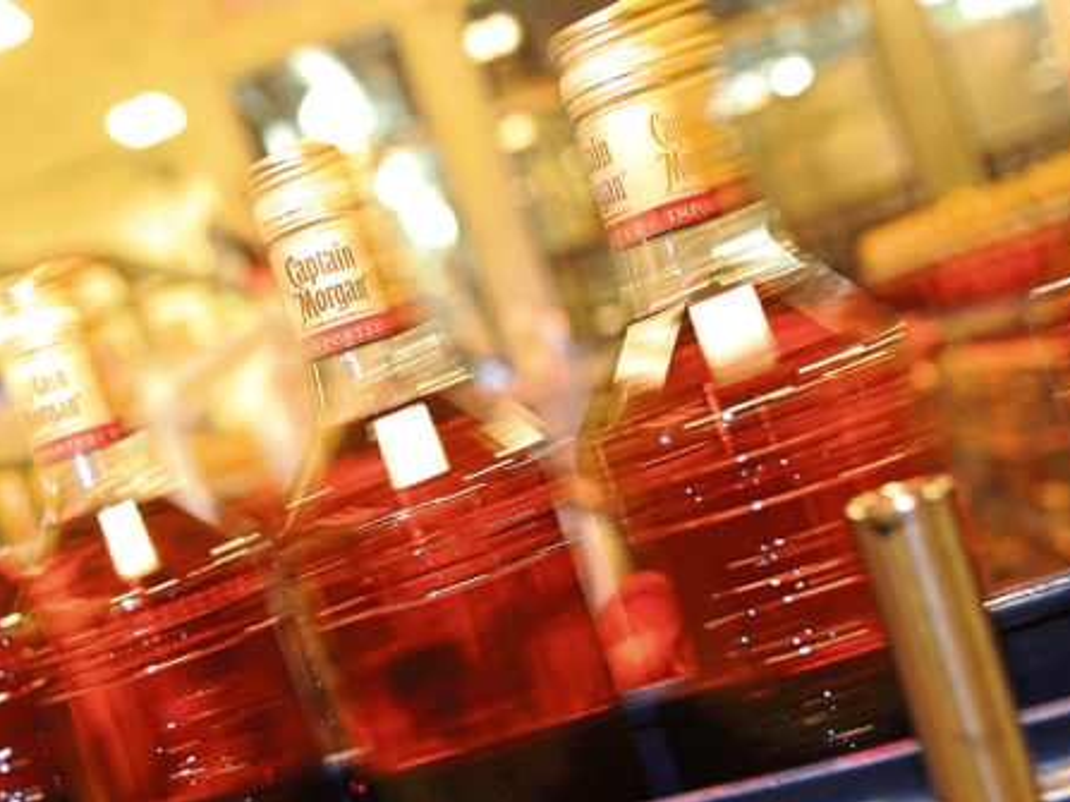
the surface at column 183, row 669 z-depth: 733 mm
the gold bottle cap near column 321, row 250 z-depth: 670 mm
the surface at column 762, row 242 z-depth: 653 mm
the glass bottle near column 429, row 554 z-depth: 672 mm
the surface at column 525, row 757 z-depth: 679 mm
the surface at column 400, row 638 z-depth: 681 mm
